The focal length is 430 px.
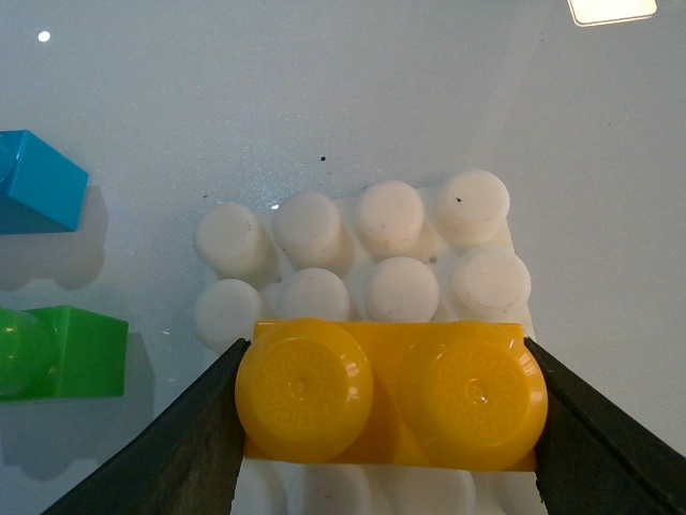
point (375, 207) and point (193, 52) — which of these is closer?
point (375, 207)

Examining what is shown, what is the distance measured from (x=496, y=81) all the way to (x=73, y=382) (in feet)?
0.720

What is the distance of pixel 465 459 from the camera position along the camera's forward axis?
74 millimetres

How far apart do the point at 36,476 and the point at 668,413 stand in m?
0.242

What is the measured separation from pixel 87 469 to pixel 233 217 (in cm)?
11.5

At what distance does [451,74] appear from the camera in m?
0.210

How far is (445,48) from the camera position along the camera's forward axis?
21.5 cm

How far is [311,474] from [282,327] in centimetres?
7.7

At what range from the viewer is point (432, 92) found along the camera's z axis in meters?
0.208

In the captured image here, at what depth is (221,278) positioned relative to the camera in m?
0.171

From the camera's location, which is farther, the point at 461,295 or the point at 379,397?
the point at 461,295

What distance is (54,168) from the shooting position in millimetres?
188

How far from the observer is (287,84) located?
21.9 centimetres

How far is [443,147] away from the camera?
0.197m

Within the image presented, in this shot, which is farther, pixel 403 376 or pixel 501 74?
pixel 501 74

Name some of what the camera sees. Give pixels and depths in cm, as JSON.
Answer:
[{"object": "yellow block", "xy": [391, 402], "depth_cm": 8.5}, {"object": "blue brick", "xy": [38, 186], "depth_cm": 17.9}, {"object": "green brick", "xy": [74, 352], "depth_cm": 14.6}]

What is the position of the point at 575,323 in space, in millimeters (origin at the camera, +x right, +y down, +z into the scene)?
(91, 24, 166)

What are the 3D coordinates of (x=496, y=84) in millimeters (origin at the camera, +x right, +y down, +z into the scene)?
(75, -86, 205)
